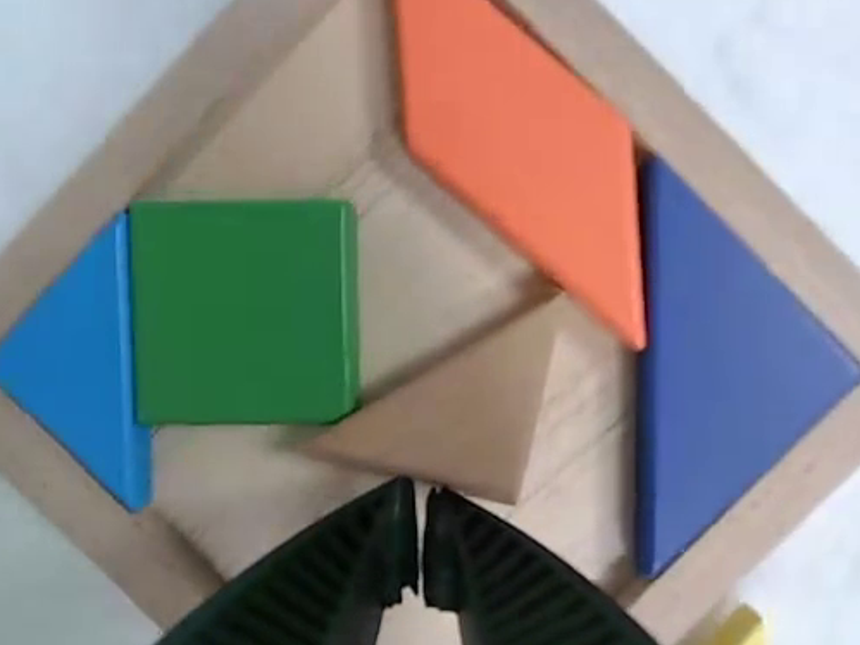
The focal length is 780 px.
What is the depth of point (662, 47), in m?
0.128
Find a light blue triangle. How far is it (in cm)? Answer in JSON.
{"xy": [76, 361], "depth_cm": 13.4}
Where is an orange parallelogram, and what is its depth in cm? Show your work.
Position in the image: (523, 145)
Edges: (474, 207), (585, 84)
Size in pixels = √((585 - 474)² + (207 - 84)²) = 166 px
Physical size ≈ 2.7 cm
Distance from the camera = focal length · physical size / size in pixels = 780 · 2.7 / 166 = 12.7 cm
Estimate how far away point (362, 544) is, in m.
0.110
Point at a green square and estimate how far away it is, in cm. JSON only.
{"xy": [243, 311], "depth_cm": 13.1}
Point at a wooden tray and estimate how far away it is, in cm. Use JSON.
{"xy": [59, 250], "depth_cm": 13.3}
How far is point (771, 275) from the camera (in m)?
0.131
